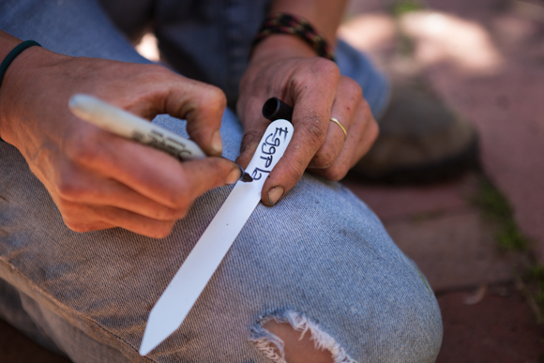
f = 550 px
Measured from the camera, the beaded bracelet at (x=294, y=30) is 46 cm away.
